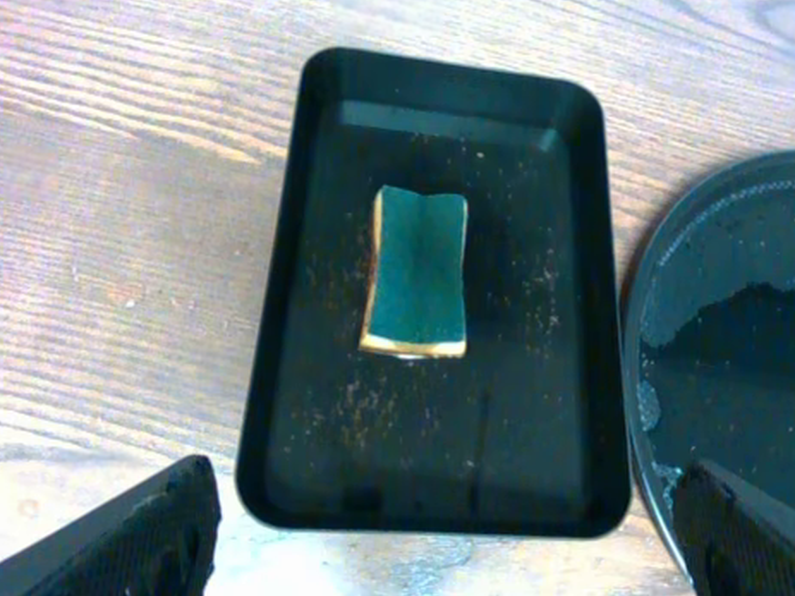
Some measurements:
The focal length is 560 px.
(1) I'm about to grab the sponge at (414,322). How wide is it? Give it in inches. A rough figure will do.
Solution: 2 in.
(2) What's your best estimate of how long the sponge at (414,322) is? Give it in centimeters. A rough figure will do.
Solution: 9 cm.
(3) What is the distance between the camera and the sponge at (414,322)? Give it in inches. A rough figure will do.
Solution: 11 in.
